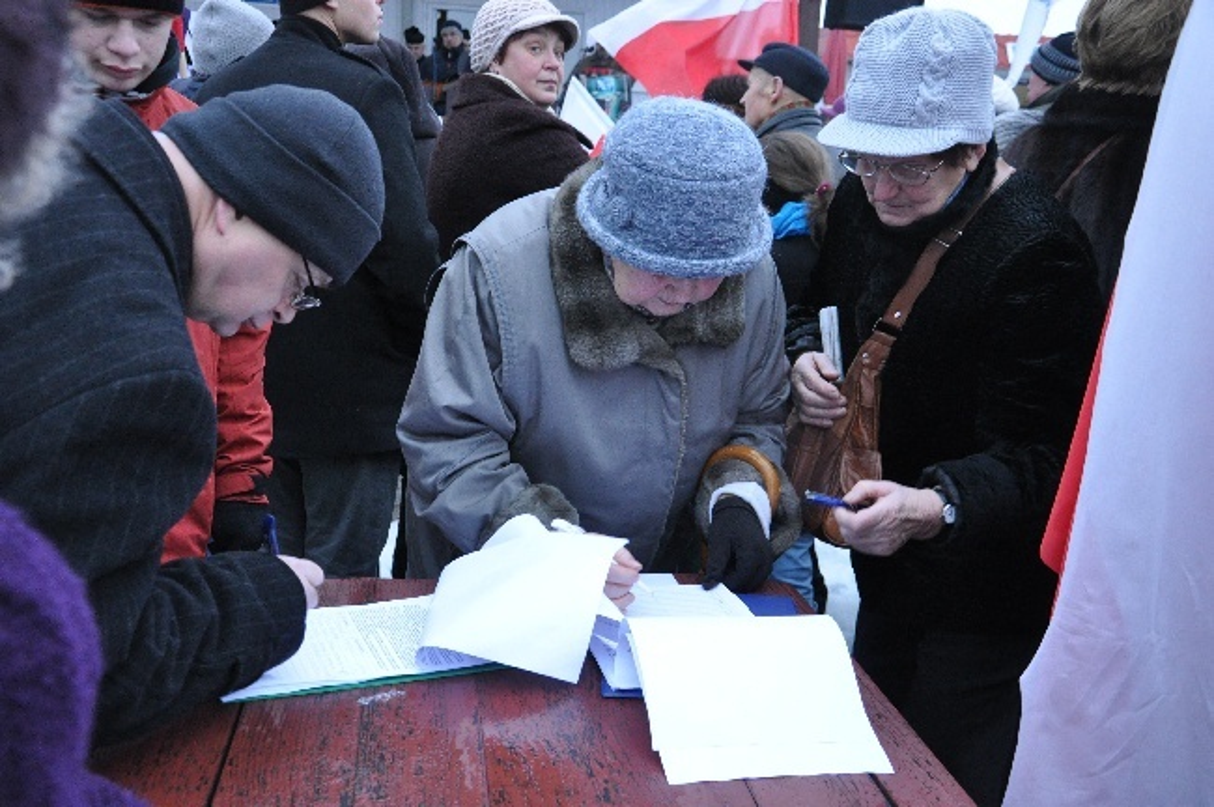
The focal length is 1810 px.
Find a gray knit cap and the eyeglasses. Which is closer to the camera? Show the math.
Gray knit cap: at (292, 169), depth ≈ 192.3 cm
Eyeglasses: at (891, 169), depth ≈ 246.7 cm
Comparison: 192.3 < 246.7
Closer: gray knit cap
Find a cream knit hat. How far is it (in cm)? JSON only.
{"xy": [917, 86], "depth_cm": 240.1}
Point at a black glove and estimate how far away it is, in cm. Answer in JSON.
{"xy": [736, 548], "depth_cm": 232.5}
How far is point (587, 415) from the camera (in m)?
2.401
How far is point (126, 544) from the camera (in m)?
1.698
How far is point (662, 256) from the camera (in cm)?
224.8
